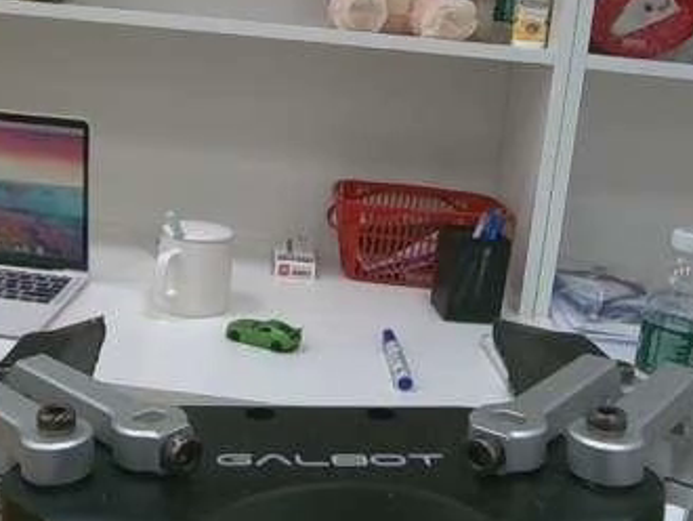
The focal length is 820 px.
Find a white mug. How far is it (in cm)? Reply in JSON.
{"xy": [194, 272], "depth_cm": 94.8}
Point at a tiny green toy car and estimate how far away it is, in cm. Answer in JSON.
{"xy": [267, 335], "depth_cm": 88.0}
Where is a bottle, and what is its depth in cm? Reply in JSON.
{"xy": [679, 309], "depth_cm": 81.9}
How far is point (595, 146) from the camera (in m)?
1.276
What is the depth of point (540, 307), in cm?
107.0
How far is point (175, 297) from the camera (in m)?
0.952
